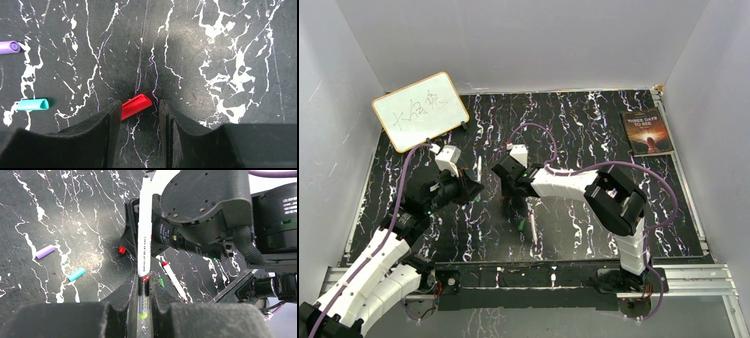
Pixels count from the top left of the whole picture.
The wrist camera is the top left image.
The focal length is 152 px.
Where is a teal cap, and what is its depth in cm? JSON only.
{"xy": [32, 104], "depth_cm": 16.6}
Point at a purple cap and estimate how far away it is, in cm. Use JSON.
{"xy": [8, 46], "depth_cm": 15.2}
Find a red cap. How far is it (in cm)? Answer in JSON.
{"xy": [135, 106], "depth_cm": 15.1}
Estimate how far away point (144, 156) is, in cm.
17.4
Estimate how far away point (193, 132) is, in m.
0.067
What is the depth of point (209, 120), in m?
0.154
